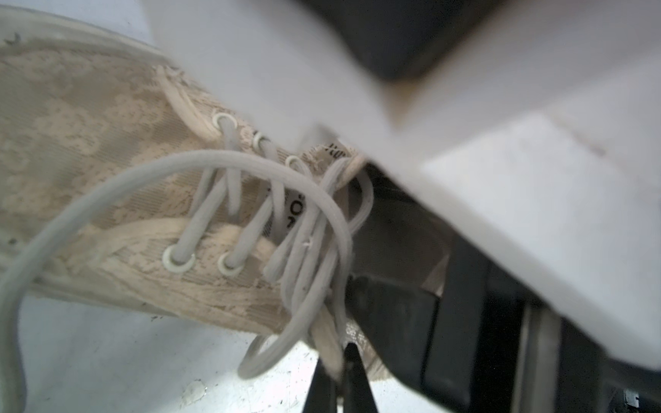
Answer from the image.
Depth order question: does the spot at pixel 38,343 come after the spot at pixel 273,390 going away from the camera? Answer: No.
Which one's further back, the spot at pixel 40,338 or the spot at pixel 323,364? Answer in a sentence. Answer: The spot at pixel 40,338 is further.
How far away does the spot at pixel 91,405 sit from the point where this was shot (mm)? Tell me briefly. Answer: Estimated at 104 millimetres.
